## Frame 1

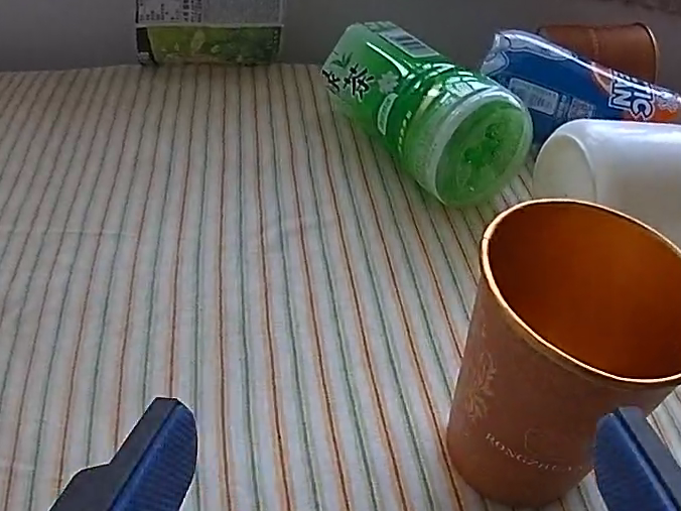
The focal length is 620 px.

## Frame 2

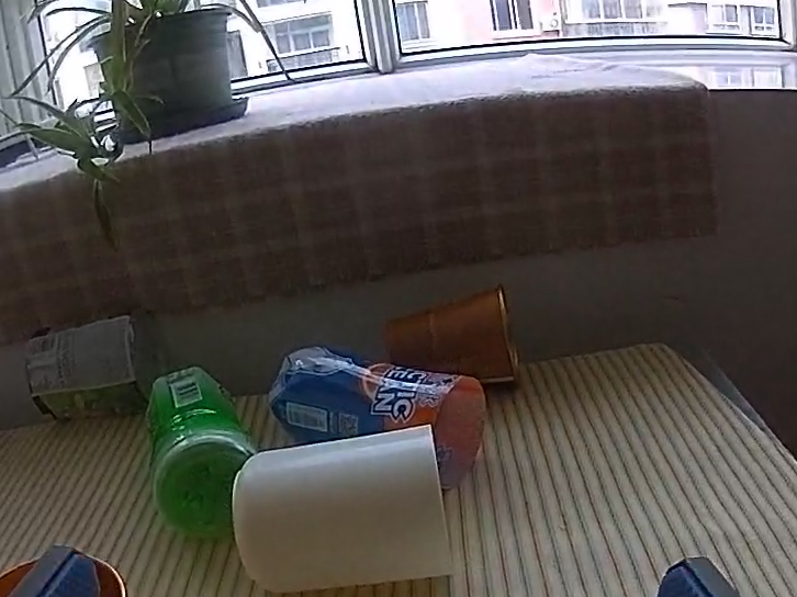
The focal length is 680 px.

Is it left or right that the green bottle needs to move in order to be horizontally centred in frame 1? left
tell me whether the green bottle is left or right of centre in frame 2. left
